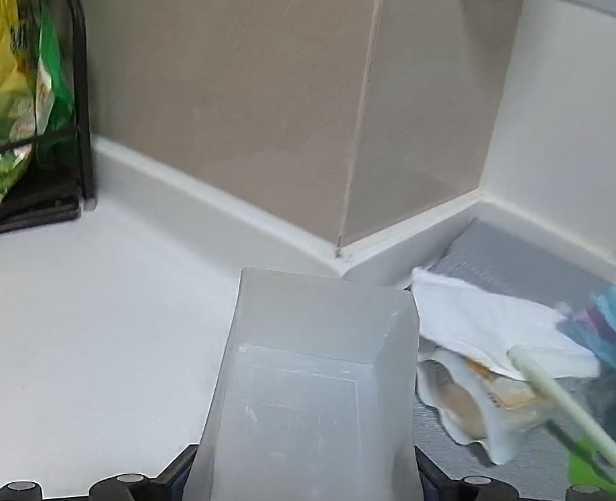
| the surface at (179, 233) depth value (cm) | 41.5 |
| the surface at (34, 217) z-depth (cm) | 43.5 |
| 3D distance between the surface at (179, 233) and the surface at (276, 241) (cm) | 11.4 |
